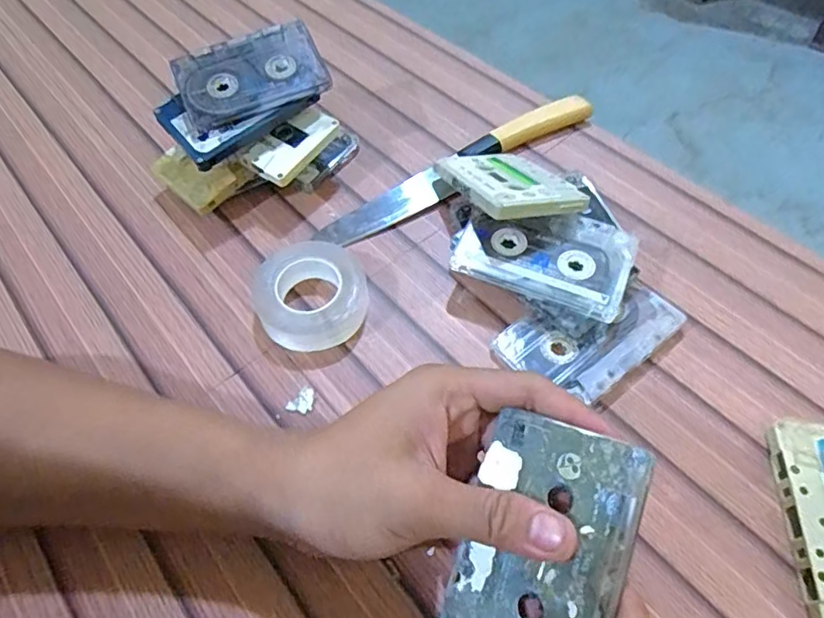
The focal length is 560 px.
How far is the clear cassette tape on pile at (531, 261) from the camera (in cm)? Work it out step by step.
Opposite edges: (461, 228), (628, 284)
Real span across the view ≈ 10.7 cm
Span in the image = √((628 - 461)² + (284 - 228)²) = 176 px
Distance = focal length · real span / span in the image = 560 · 10.7 / 176 = 34.0 cm
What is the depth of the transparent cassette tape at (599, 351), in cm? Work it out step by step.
Opposite edges: (490, 346), (685, 315)
Real span across the view ≈ 11.6 cm
Span in the image = √((685 - 490)² + (346 - 315)²) = 197 px
Distance = focal length · real span / span in the image = 560 · 11.6 / 197 = 33.0 cm
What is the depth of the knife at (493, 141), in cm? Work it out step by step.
Opposite edges: (330, 243), (584, 100)
Real span across the view ≈ 21.4 cm
Span in the image = √((584 - 330)² + (243 - 100)²) = 291 px
Distance = focal length · real span / span in the image = 560 · 21.4 / 291 = 41.2 cm
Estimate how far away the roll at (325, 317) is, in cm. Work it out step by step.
Opposite edges: (251, 296), (368, 296)
Real span across the view ≈ 7.5 cm
Span in the image = 368 - 251 = 117 px
Distance = focal length · real span / span in the image = 560 · 7.5 / 117 = 35.9 cm
